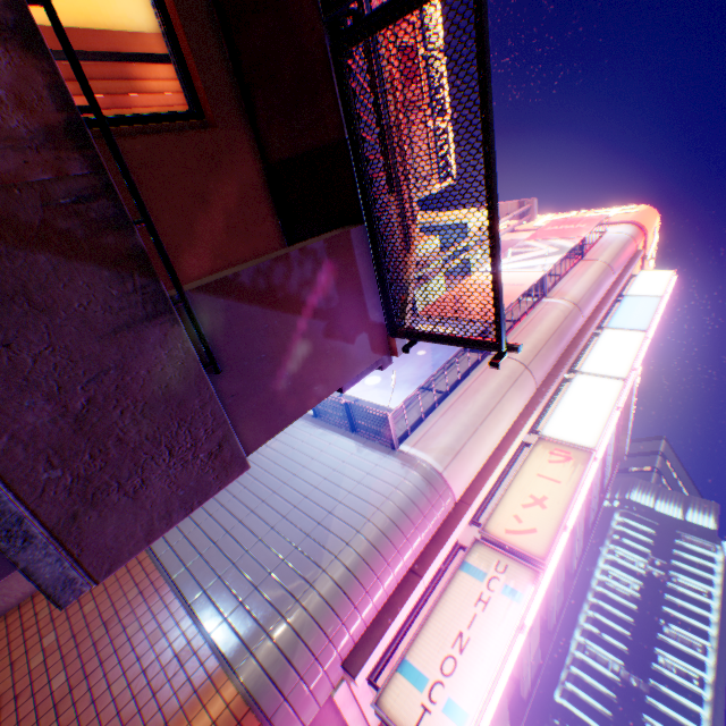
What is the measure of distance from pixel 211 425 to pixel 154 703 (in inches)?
192

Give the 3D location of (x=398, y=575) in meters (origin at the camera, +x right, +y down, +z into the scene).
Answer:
(0.61, 3.65, 6.23)

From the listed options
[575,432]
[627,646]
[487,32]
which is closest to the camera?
[487,32]

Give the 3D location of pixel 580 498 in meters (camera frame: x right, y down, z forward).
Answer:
(4.75, 2.97, 7.95)

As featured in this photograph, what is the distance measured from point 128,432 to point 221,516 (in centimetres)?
607

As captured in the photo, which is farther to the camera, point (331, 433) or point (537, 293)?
point (537, 293)

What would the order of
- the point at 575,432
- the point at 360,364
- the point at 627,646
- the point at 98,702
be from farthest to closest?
the point at 627,646 → the point at 575,432 → the point at 98,702 → the point at 360,364

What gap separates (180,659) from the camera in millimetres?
5078

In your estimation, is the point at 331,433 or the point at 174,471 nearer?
the point at 174,471

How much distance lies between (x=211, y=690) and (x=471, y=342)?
18.0ft

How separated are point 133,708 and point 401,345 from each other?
580cm

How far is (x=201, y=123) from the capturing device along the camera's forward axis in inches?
134

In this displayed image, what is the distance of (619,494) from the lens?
6406 centimetres

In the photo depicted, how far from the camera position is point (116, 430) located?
2016 millimetres

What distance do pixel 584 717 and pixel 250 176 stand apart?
62.0m

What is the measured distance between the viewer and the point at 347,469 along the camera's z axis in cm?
768

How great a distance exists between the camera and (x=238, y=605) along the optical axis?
5586 millimetres

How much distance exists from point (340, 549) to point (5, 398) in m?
5.44

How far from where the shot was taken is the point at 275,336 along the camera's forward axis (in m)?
2.81

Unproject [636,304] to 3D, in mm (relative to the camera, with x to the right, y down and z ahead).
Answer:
(11214, -2391, 14859)

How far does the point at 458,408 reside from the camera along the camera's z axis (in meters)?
8.64

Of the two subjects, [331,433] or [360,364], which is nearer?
[360,364]

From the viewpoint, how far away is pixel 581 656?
45.8 meters
